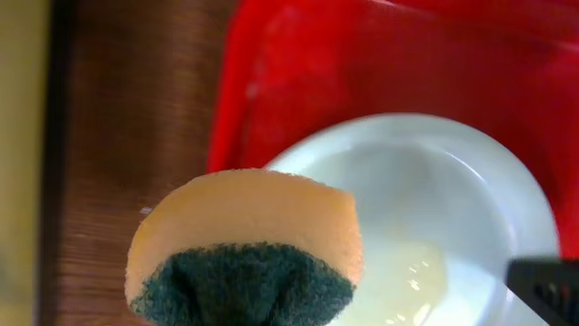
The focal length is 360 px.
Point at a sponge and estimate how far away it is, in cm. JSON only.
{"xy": [244, 270], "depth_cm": 6.9}
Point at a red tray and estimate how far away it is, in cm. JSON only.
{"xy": [483, 62], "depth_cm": 17.5}
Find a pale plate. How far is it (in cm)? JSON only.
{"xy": [443, 187], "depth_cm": 18.6}
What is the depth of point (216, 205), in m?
0.073
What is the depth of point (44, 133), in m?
0.161
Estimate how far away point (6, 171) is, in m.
0.162
